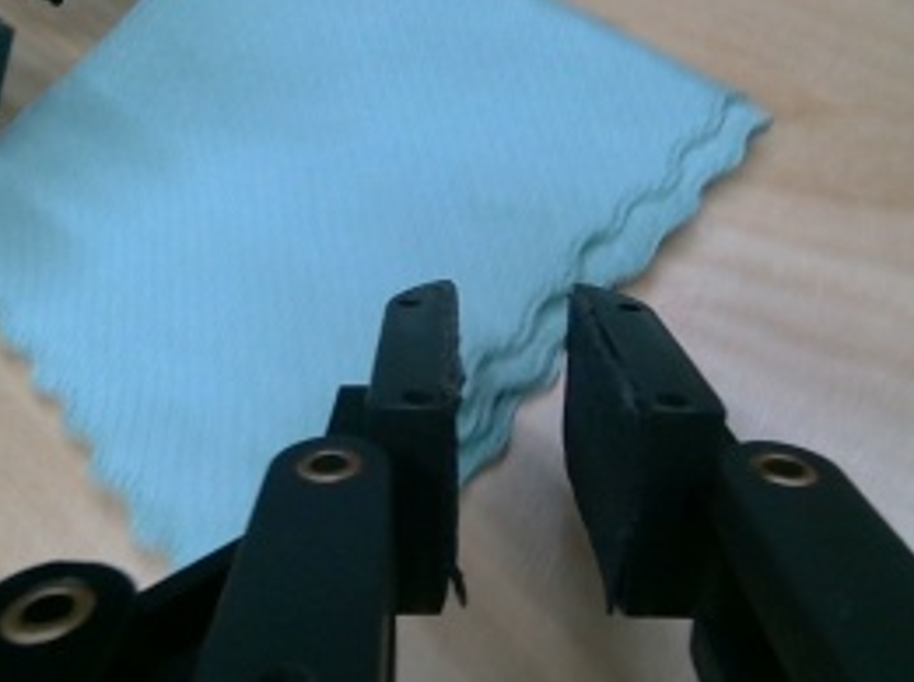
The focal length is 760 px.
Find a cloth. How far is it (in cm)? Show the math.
Location: (351, 124)
Endpoints: (76, 431), (574, 12)
Span in the image = √((574 - 76)² + (431 - 12)²) = 651 px
Real span ≈ 13.5 cm
Depth = focal length × real span / span in the image = 760 × 13.5 / 651 = 15.8 cm
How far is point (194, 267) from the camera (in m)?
0.15
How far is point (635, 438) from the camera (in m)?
0.07
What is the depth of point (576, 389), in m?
0.09
